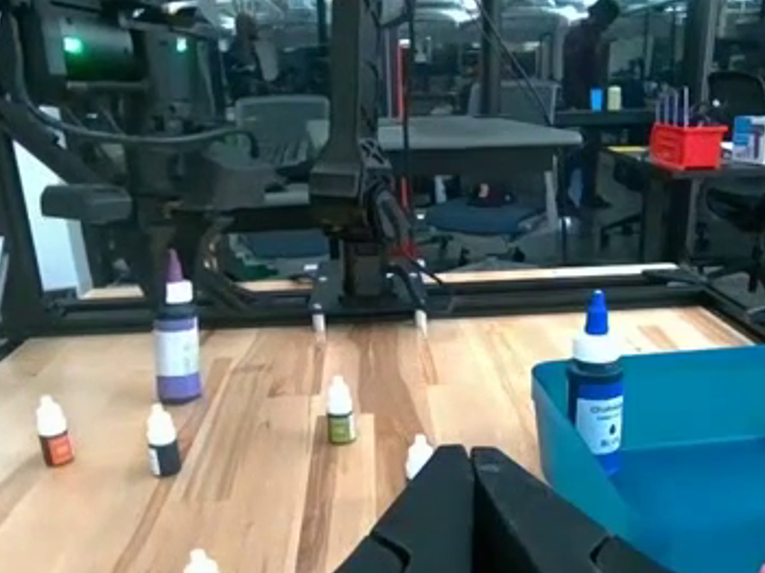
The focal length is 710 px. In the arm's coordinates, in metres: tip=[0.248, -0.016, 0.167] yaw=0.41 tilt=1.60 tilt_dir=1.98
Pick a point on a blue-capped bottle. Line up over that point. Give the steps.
Blue-capped bottle: pixel (597, 372)
Where the gripper would land: below the image
Gap right in the image ≈ 0.106 m
Gap up in the image ≈ 0.303 m
Image right, in the arm's axes = (cos(yaw), sin(yaw)) = (cos(0.41), sin(0.41)) = (0.917, 0.399)
Image up, in the arm's axes = (-sin(yaw), cos(yaw)) = (-0.399, 0.917)
Move = gap right · image right + gap up · image up = 0.106 · (0.917, 0.399) + 0.303 · (-0.399, 0.917) = (-0.024, 0.320) m
Target = tip + move = (0.248, -0.016) + (-0.024, 0.320) = (0.224, 0.304) m
Length of the move = √((-0.024)² + 0.320²) = 0.321 m
Lined up before moving (within 0.02 m)? 0.321 ≥ 0.02, so no
